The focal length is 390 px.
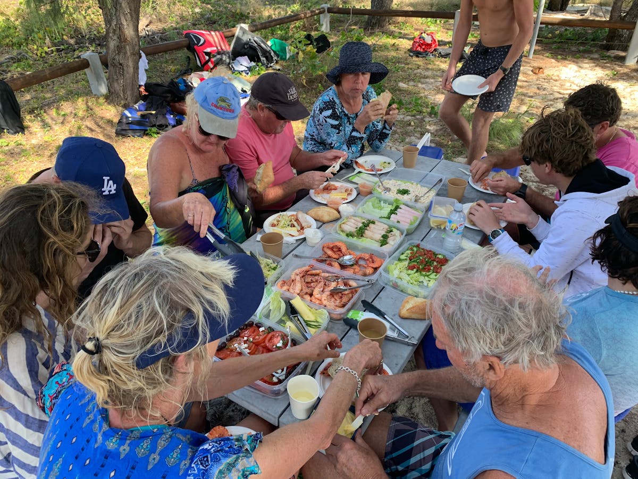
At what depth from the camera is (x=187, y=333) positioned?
123 centimetres

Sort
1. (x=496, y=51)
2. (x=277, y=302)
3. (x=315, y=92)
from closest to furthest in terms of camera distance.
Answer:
(x=277, y=302) < (x=496, y=51) < (x=315, y=92)

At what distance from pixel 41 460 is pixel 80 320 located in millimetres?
506

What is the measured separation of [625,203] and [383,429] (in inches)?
64.2

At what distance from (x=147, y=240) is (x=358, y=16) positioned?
13261 mm

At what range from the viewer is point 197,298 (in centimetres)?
129

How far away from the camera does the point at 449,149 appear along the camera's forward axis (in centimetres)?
630

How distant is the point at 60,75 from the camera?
673cm

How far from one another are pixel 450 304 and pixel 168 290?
3.28ft

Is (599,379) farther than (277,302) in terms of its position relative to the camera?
No

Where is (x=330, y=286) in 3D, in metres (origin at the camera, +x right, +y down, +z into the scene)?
(0.07, 0.28, 2.31)

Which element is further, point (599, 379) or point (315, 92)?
point (315, 92)

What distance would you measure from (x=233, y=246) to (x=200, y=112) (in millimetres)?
970

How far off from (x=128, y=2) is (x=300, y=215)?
600cm

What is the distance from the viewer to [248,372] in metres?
1.80

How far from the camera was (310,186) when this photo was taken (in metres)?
3.31

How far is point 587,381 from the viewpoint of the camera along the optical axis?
143cm

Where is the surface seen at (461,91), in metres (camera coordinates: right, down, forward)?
(1.70, -1.77, 4.64)

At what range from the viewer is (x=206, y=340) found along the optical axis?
127 cm

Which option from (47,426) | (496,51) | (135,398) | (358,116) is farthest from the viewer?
(496,51)

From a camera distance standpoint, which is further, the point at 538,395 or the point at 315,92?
the point at 315,92

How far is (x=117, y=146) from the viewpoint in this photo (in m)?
6.31

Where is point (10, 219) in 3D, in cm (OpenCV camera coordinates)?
(-125, -8, 157)
